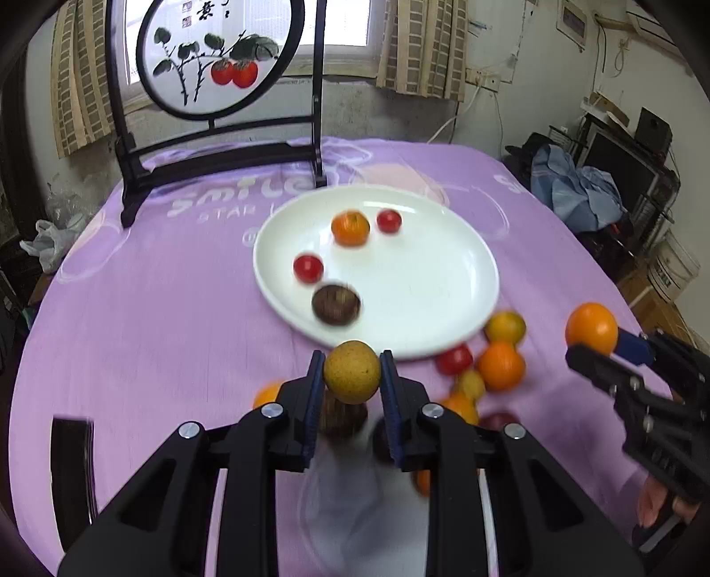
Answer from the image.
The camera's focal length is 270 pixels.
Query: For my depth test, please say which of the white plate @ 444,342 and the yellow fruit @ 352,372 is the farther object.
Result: The white plate.
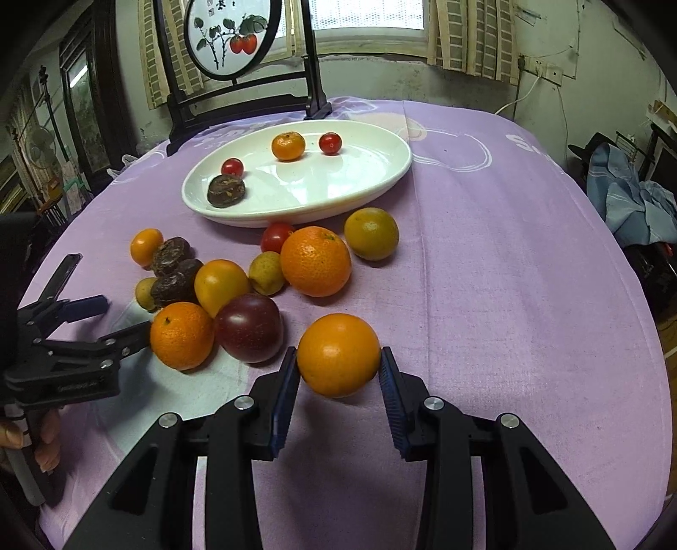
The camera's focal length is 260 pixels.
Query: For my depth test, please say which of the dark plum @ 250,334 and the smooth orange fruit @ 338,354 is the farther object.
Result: The dark plum.
